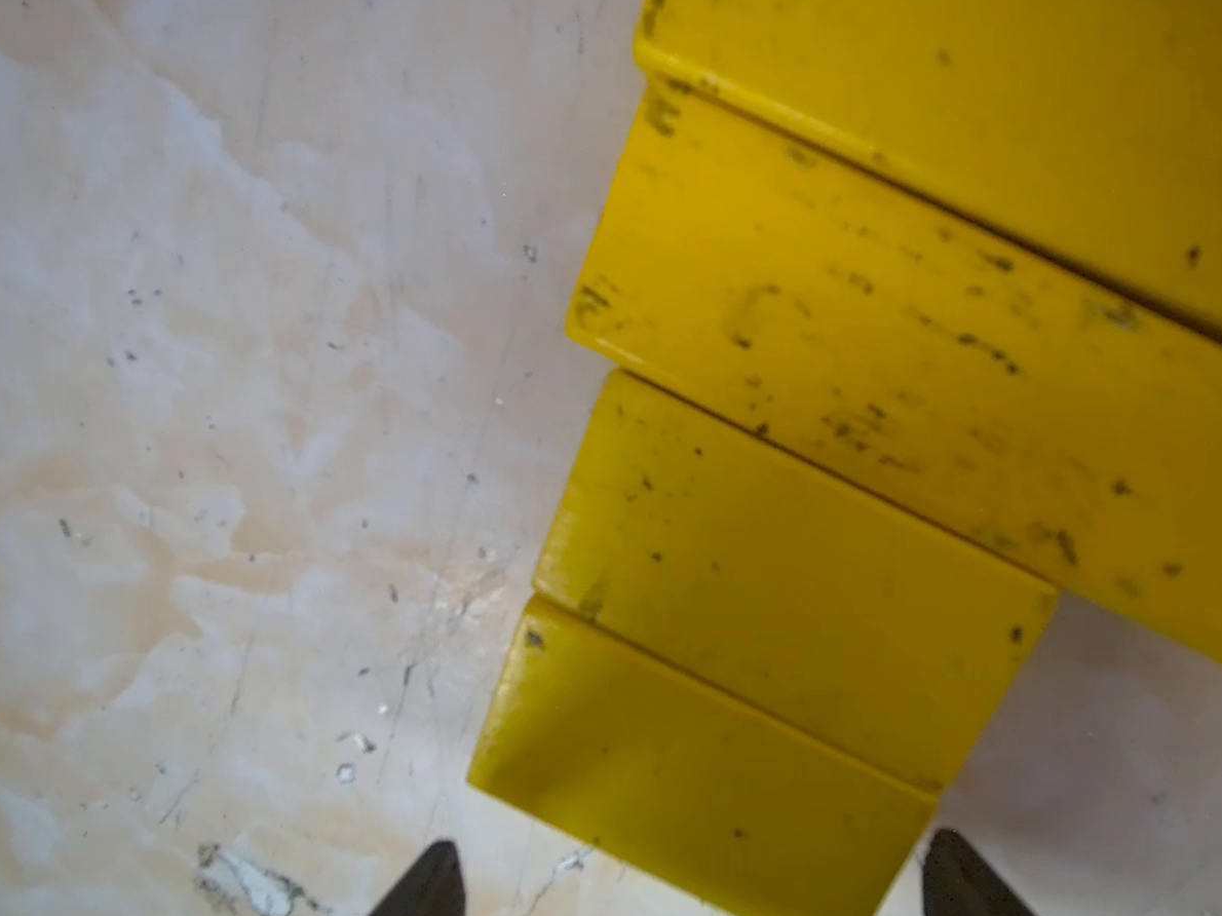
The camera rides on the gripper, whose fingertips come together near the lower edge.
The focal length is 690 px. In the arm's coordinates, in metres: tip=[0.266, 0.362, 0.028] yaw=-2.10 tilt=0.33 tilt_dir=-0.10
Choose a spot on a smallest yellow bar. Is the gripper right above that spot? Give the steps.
Smallest yellow bar: pixel (709, 787)
Spot straight below the gripper: (690, 878)
Gap right in the picture ~ 0.002 m
Gap up in the picture ~ 0.014 m
Picture right, in the arm's axes = (cos(yaw), sin(yaw)) = (cos(-2.10), sin(-2.10)) = (-0.505, -0.863)
Picture up, in the arm's axes = (-sin(yaw), cos(yaw)) = (0.863, -0.505)
Move = gap right * picture right + gap up * picture up = 0.002 * (-0.505, -0.863) + 0.014 * (0.863, -0.505) = (0.011, -0.009) m
Target = tip + move = (0.266, 0.362) + (0.011, -0.009) = (0.277, 0.353) m
Length of the move = sqrt(0.011**2 + (-0.009)**2) = 0.014 m
Lined up (within 0.02 m)? 0.014 < 0.02, so yes
